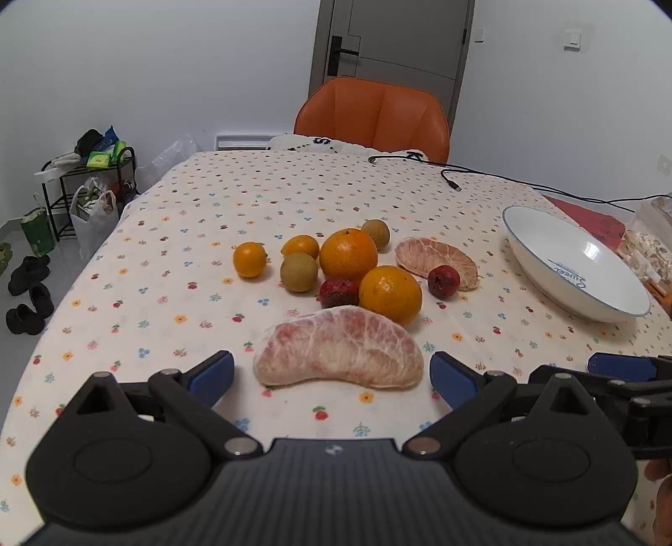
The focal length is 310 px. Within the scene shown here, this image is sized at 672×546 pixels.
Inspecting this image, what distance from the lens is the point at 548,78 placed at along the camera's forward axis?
858 mm

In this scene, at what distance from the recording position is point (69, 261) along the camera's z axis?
1274 millimetres

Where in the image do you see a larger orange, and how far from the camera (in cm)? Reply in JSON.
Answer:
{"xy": [349, 255], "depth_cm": 20.5}

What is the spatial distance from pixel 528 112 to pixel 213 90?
1542 mm

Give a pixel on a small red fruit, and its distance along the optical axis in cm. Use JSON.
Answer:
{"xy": [443, 281], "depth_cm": 21.6}

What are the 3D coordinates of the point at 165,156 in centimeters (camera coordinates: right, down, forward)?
(-82.5, -61.2, 127.9)

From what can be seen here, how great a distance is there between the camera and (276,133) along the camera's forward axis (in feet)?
5.105

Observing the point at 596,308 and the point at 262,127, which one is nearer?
the point at 596,308

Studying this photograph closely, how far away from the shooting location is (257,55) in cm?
127.0

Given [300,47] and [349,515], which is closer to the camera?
[349,515]

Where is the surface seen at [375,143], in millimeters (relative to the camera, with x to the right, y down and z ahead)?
(131, -439, 920)

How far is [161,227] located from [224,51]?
154.0cm

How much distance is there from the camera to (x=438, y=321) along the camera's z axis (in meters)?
0.205

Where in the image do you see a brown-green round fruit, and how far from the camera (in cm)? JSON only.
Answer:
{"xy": [299, 272], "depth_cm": 20.1}

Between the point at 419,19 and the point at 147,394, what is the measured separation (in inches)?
76.46

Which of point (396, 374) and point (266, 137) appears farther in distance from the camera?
point (266, 137)

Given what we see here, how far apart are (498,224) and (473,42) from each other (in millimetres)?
1685

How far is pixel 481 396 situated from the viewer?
8.0 cm

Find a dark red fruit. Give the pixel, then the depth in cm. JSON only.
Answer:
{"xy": [339, 291], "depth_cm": 18.8}

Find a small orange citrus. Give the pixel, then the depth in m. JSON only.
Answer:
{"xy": [300, 247], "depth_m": 0.224}

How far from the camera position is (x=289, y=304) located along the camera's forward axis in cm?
20.0

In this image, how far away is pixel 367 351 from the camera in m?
0.159
